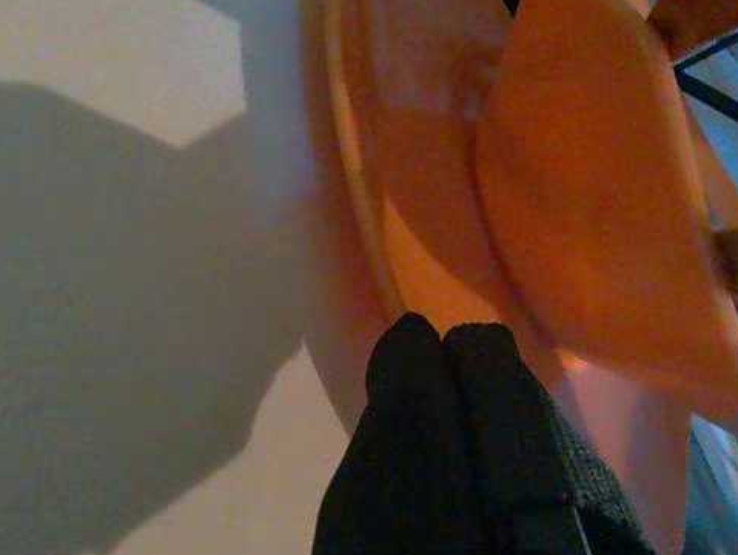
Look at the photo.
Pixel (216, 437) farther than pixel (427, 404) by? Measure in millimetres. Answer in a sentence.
Seen from the camera, pixel (216, 437) lies further off than pixel (427, 404) by about 30 mm.
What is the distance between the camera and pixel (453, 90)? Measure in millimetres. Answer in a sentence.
From the viewpoint of this photo, pixel (453, 90) is 182 mm away.
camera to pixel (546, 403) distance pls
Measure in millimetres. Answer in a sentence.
Seen from the camera, pixel (546, 403) lies at a depth of 73 mm.
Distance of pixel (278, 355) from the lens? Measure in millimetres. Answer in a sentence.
Looking through the camera, pixel (278, 355) is about 114 mm away.
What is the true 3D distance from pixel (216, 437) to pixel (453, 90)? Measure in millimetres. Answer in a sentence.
Between pixel (216, 437) and pixel (453, 90), the distance is 125 mm.
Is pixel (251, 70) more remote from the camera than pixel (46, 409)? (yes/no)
Yes
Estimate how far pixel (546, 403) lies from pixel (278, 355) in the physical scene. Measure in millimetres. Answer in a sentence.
The real-world distance between pixel (278, 355) and pixel (546, 403) is approximately 55 mm.
